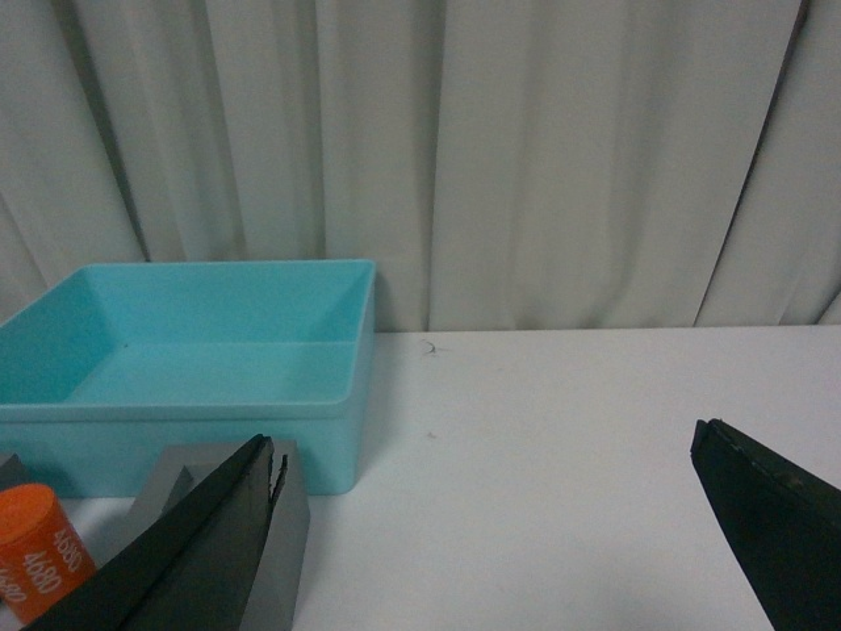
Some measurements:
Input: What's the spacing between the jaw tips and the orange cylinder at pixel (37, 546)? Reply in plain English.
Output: Distance from the fingertips to the orange cylinder at pixel (37, 546): 32.5 centimetres.
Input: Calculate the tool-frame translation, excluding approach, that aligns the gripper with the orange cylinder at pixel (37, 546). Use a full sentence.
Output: The gripper should go 23.1 centimetres to the left and 19.4 centimetres down.
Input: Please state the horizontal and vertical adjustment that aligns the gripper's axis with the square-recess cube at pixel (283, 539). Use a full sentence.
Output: Along its own axes, the gripper should go toward the square-recess cube at pixel (283, 539) by 9.2 centimetres to the left and 20.2 centimetres down.
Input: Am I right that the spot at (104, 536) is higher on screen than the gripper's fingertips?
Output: No.
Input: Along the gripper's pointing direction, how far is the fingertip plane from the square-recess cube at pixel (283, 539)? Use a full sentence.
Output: The square-recess cube at pixel (283, 539) lies ahead of the gripper tips, along the gripper axis, by 13.0 centimetres.
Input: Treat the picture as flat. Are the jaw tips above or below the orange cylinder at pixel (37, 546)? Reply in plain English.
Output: The jaw tips appear above the orange cylinder at pixel (37, 546) in the picture.
